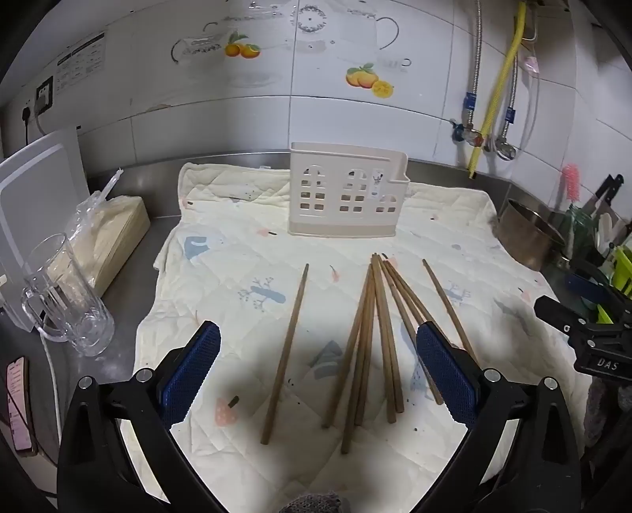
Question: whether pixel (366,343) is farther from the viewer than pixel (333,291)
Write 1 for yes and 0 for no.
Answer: 0

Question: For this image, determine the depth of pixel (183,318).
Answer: approx. 24.5 cm

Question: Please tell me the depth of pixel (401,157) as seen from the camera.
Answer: approx. 38.3 cm

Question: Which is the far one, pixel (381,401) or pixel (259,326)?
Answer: pixel (259,326)

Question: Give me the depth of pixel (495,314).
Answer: approx. 28.2 cm

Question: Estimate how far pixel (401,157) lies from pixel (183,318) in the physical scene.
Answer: approx. 41.1 cm

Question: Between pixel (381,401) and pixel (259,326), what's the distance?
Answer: approx. 15.1 cm

